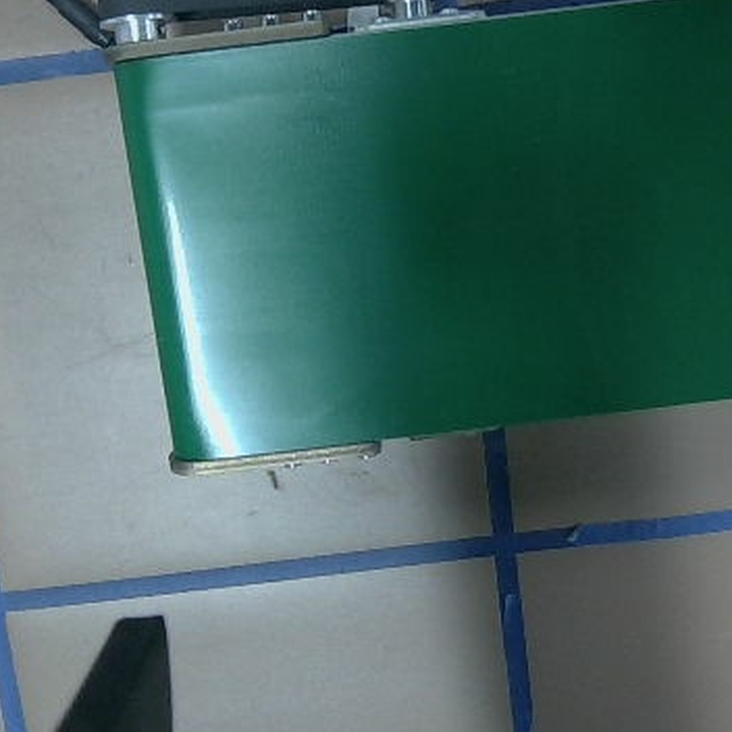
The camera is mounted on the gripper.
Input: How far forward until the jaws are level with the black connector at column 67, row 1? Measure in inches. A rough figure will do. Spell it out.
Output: ten inches
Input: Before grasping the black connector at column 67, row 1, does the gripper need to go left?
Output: yes
